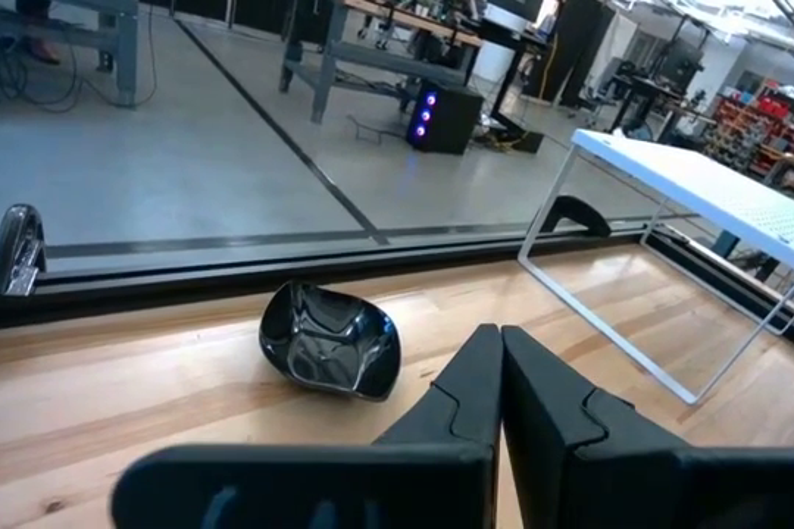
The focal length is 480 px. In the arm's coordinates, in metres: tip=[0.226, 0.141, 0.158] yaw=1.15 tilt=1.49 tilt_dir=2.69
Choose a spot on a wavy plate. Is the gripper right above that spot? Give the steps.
Wavy plate: pixel (330, 338)
Going straight down, the gripper lands: below the picture
Gap right in the picture ≈ -0.049 m
Gap up in the picture ≈ 0.162 m
Picture right, in the arm's axes = (cos(yaw), sin(yaw)) = (cos(1.15), sin(1.15)) = (0.408, 0.913)
Picture up, in the arm's axes = (-sin(yaw), cos(yaw)) = (-0.913, 0.408)
Move = gap right × picture right + gap up × picture up = -0.049 × (0.408, 0.913) + 0.162 × (-0.913, 0.408) = (-0.168, 0.021) m
Target = tip + move = (0.226, 0.141) + (-0.168, 0.021) = (0.058, 0.162) m
Length of the move = √((-0.168)² + 0.021²) = 0.169 m
Lined up (within 0.02 m)? 0.169 ≥ 0.02, so no
